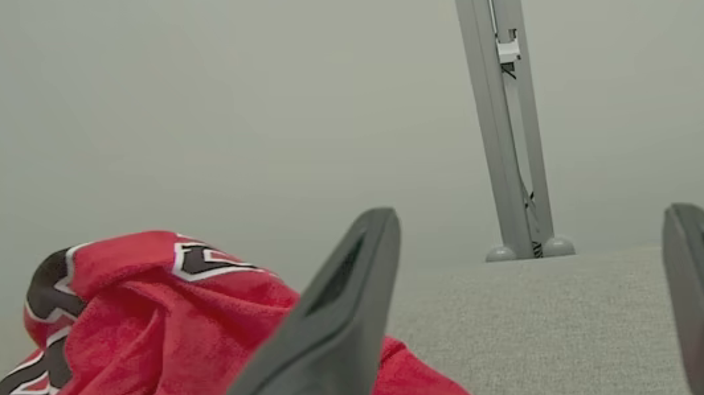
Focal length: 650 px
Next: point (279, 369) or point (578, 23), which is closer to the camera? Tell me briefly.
Point (279, 369) is nearer the lens.
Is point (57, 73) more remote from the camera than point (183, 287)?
Yes.
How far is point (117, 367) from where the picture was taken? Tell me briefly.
9.1 inches.
